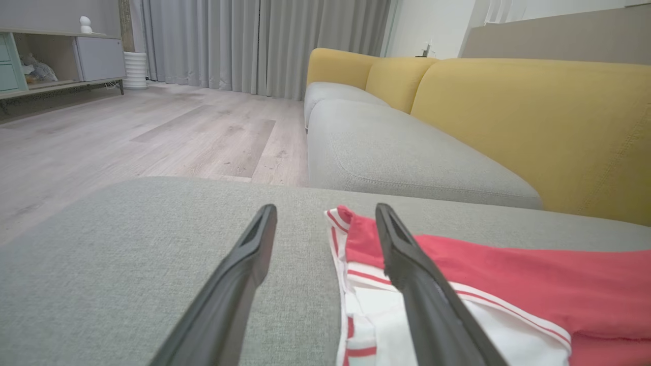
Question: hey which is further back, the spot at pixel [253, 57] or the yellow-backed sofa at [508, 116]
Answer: the spot at pixel [253, 57]

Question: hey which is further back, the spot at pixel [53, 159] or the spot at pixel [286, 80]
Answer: the spot at pixel [286, 80]

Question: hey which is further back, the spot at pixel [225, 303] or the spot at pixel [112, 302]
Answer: the spot at pixel [112, 302]

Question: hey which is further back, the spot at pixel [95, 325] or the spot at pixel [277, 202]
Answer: the spot at pixel [277, 202]

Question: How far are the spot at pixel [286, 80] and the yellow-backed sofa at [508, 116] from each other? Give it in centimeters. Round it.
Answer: 297 cm

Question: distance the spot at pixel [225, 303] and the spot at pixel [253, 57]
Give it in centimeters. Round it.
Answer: 360 cm

